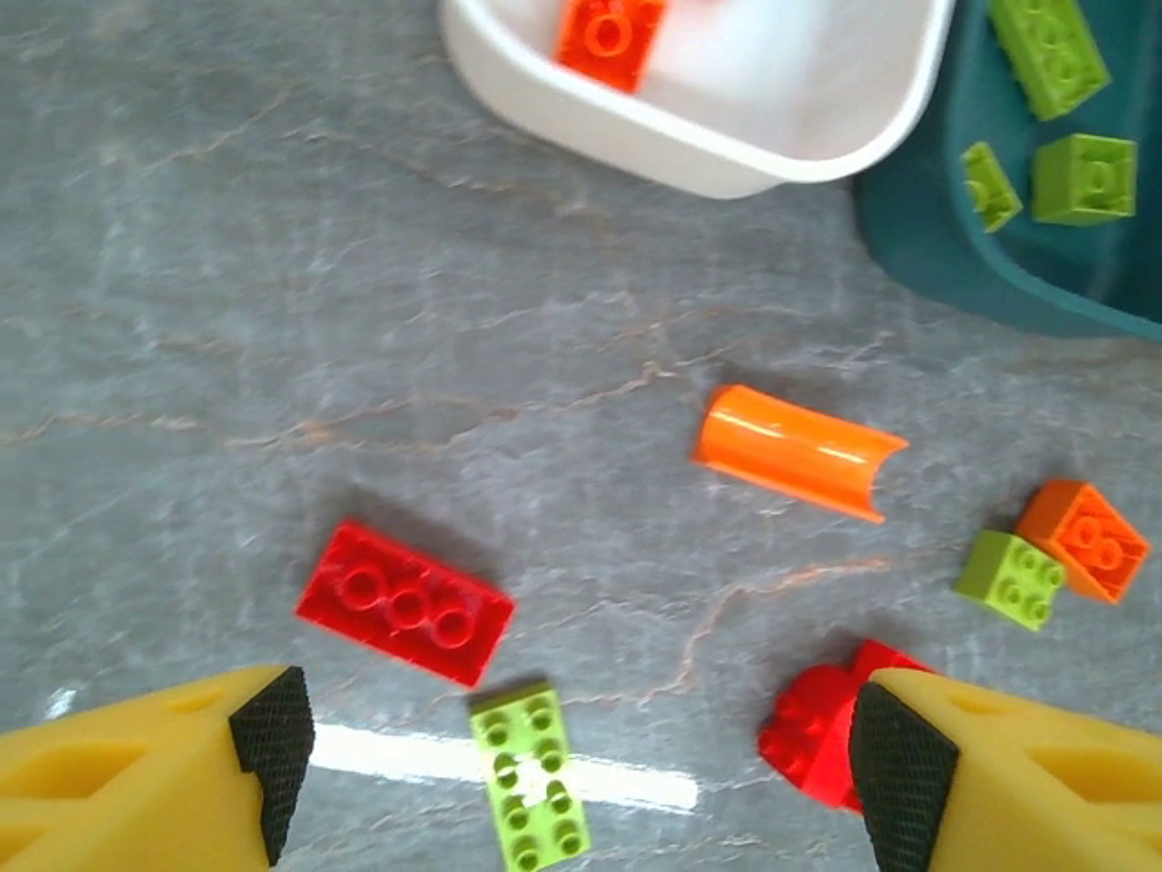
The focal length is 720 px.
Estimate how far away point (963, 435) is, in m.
0.313
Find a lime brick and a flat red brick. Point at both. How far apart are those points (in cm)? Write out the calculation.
Lime brick: pixel (529, 776), depth ≈ 25.4 cm
Flat red brick: pixel (403, 602), depth ≈ 23.3 cm
Gap in the image plane ≈ 7.8 cm
Depth gap = 25.4 - 23.3 = 2.1 cm
Total distance = √(gap in the image plane² + depth gap²) = √(7.8² + 2.1²) = 8.1 cm
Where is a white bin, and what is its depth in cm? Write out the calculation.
Pixel: (727, 168)
Edge pixels: (478, 99), (928, 99)
Size in pixels = 928 - 478 = 450 px
Physical size ≈ 14.7 cm
Distance from the camera = focal length · physical size / size in pixels = 720 · 14.7 / 450 = 23.5 cm
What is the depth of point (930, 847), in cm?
7.5
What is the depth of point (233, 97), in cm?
23.2
